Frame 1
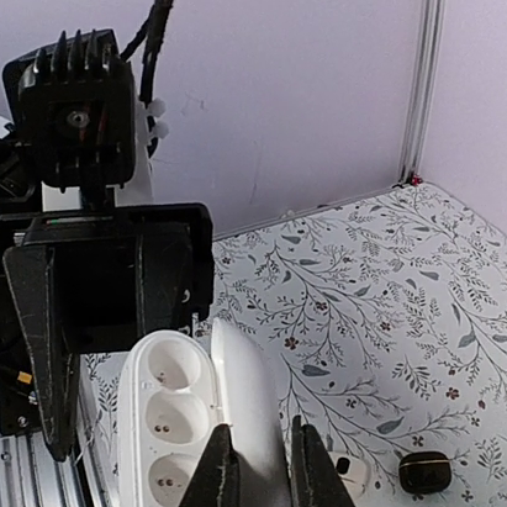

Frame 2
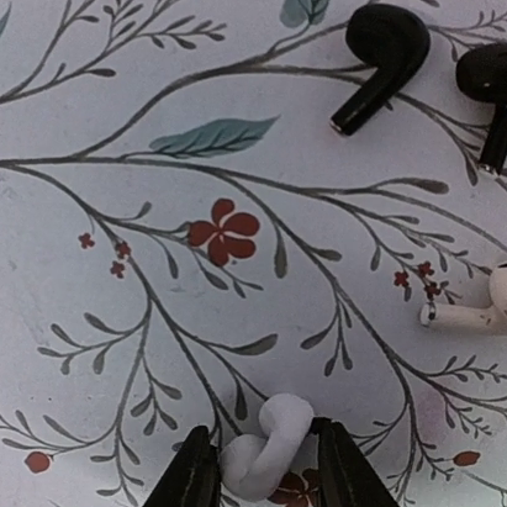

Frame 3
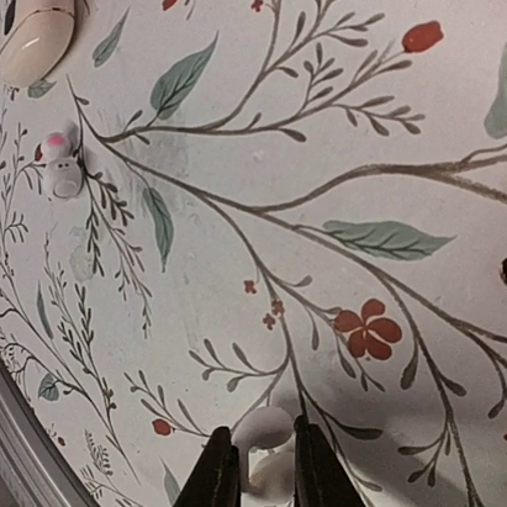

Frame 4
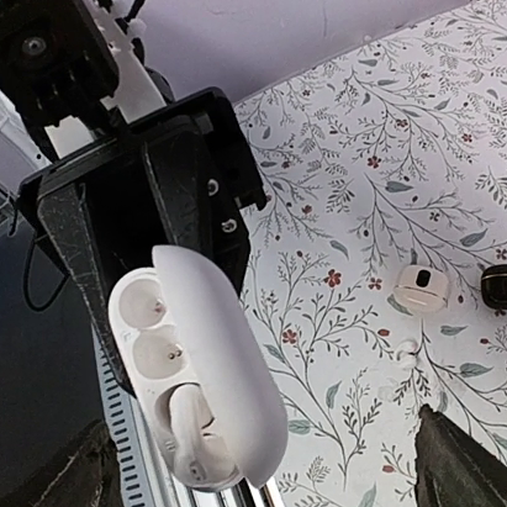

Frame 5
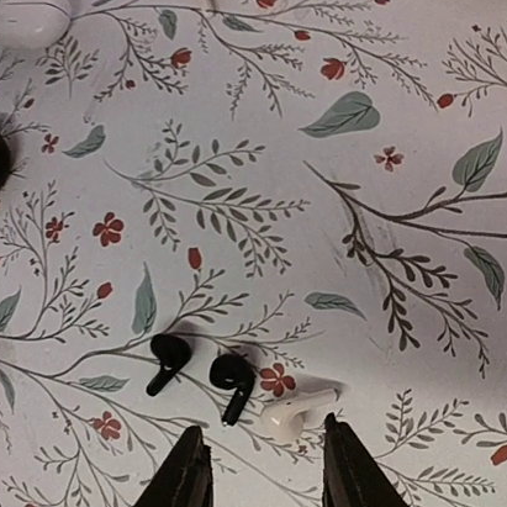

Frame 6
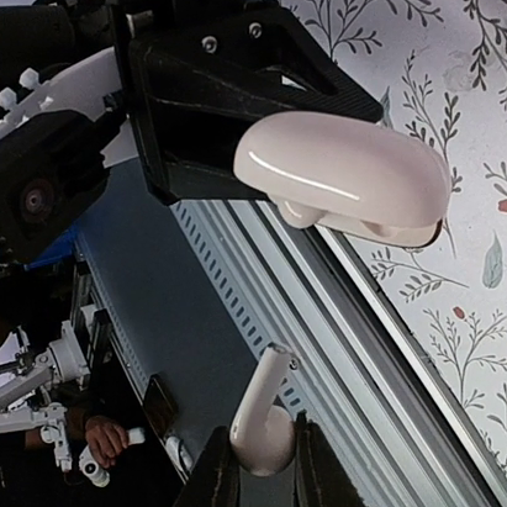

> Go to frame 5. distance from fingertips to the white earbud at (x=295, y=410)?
approx. 5.9 cm
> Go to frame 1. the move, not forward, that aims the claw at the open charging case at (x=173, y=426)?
2.3 cm to the left, 0.2 cm up
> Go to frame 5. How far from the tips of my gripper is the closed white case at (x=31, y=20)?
approx. 25.7 cm
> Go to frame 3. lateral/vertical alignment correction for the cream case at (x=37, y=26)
9.0 cm to the left, 10.1 cm up
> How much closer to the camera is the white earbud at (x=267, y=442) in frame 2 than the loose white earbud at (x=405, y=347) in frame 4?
27.9 cm
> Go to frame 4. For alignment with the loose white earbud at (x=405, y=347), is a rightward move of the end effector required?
yes
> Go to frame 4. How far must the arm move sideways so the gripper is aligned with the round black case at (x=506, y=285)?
23.3 cm to the right
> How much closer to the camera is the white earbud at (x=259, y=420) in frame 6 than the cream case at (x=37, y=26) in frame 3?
5.8 cm
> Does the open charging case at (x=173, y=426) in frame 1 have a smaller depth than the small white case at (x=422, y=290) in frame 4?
yes
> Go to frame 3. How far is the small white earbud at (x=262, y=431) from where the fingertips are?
approx. 0.3 cm
